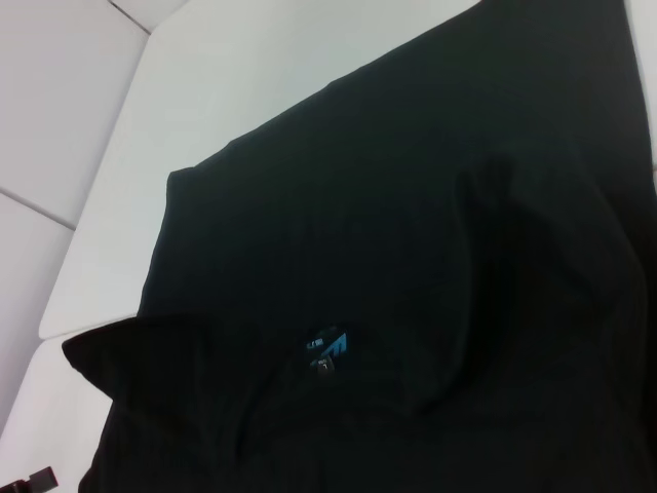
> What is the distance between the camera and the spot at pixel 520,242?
13.9 in
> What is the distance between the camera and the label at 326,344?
18.1 in
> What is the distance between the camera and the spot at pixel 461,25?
20.6 in
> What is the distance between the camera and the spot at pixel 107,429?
23.7 in
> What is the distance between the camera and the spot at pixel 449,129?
18.7 in
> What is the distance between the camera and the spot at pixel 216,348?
21.7 in
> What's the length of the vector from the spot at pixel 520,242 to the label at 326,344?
6.8 in
